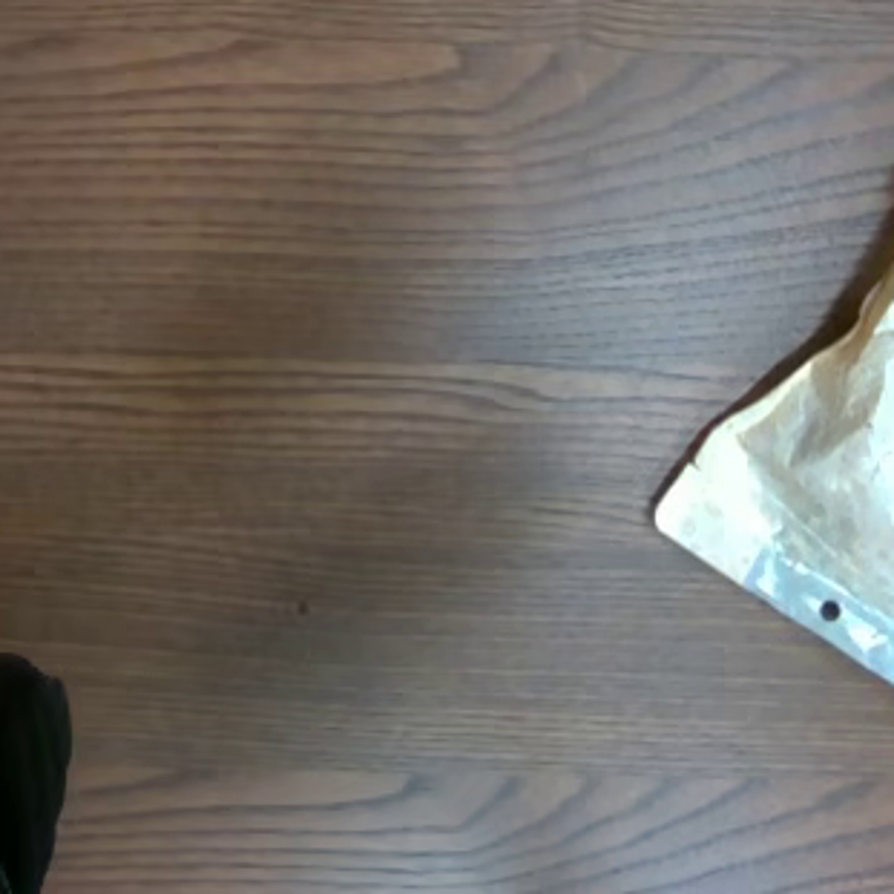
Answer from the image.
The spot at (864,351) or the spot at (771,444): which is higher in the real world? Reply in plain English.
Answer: The spot at (864,351) is higher.
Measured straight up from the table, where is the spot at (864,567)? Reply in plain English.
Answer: It's 2.5 centimetres up.
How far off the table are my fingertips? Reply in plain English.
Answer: The tips are 26.9 centimetres up.
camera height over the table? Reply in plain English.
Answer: The camera is at 36.3 centimetres.
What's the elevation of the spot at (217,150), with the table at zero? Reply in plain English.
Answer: It's 0.0 centimetres up.
